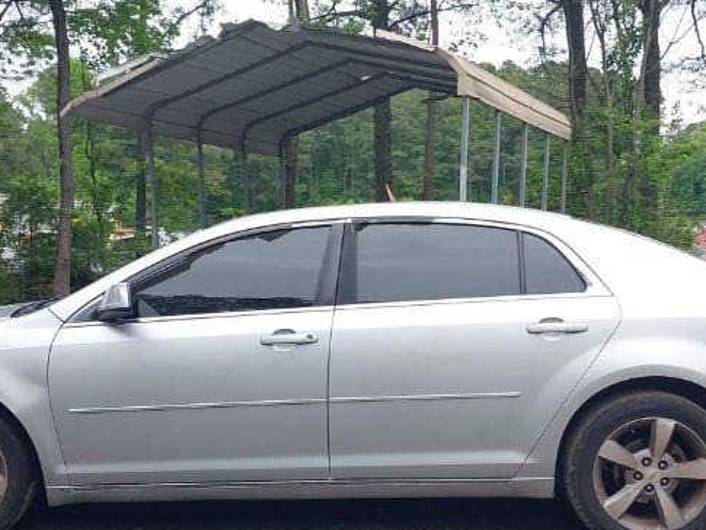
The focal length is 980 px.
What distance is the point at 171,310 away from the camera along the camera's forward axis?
4698mm

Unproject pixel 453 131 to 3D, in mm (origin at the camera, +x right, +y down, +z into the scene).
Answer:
(4988, -6613, 49545)

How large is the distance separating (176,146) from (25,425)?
70.5 feet

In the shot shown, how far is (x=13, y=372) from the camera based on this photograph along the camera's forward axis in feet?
15.0

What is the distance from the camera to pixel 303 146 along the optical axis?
49.8 m

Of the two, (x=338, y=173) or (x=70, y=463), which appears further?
(x=338, y=173)

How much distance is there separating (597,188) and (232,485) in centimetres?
1439

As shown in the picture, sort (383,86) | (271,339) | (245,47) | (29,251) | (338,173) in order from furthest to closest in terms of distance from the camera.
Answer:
(338,173) → (29,251) → (383,86) → (245,47) → (271,339)

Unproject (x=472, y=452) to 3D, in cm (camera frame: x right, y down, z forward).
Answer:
(55, 86, 450)

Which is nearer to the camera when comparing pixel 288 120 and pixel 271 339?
pixel 271 339

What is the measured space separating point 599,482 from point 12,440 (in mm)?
2737

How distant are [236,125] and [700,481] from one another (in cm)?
966

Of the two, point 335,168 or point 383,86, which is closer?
point 383,86

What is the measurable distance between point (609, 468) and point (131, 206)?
1798 centimetres

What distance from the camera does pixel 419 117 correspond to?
51.1 m

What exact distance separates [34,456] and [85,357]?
55 centimetres

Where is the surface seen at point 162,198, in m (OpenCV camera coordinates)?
(-4.41, -1.52, 22.69)

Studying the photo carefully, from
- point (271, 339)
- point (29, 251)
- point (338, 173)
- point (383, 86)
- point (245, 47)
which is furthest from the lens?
point (338, 173)

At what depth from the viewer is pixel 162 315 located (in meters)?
4.68

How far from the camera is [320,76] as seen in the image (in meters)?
11.2

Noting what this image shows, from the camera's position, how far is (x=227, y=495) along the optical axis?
4.58 metres

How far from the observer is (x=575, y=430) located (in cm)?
450

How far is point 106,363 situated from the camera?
4.56m
